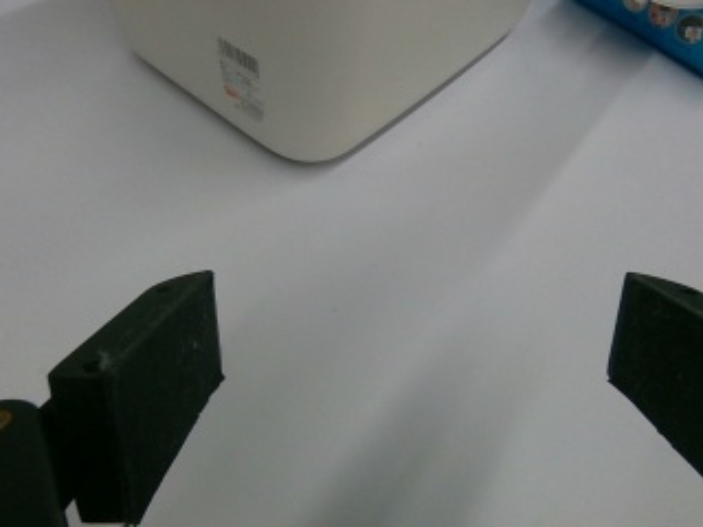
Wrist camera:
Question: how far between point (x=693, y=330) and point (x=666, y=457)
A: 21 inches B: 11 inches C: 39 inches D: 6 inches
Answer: D: 6 inches

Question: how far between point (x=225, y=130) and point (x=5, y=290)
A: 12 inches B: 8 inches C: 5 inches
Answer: C: 5 inches

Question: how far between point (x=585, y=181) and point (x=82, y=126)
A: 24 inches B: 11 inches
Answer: B: 11 inches

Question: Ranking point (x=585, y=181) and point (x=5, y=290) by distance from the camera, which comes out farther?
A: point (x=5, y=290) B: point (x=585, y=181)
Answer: B: point (x=585, y=181)

